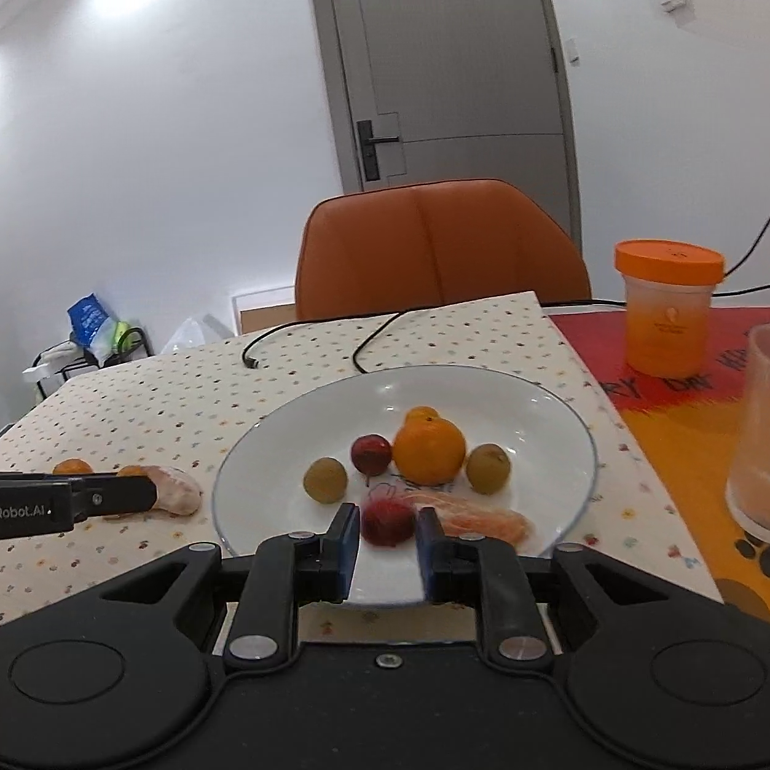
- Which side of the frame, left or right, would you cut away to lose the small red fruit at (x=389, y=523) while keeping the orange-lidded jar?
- Left.
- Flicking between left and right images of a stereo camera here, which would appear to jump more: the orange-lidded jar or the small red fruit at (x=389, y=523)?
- The small red fruit.
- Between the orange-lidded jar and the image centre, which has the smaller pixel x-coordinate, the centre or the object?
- The centre.
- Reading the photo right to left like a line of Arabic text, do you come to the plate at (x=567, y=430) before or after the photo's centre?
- Before.
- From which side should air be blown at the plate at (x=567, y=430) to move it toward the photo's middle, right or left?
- Right.
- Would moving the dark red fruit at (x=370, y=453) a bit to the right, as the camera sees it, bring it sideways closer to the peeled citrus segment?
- Yes.
